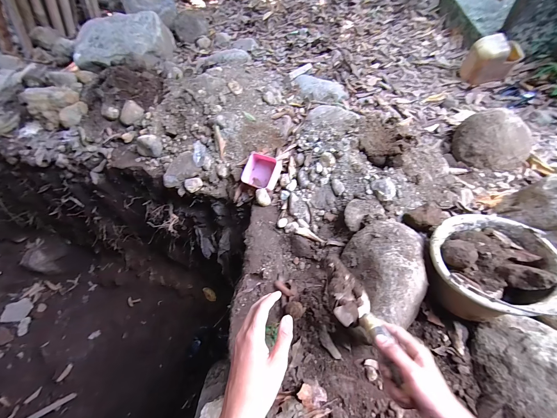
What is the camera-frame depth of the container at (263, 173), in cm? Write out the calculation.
Edge pixels: (245, 165), (278, 178)
Physical span across the view: about 12.9 cm
Apparent span = sqrt((278 - 245)^2 + (178 - 165)^2) = 35 px
Focal length: about 250 px
Distance = focal length * physical span / apparent span = 250 * 12.9 / 35 = 92.1 cm
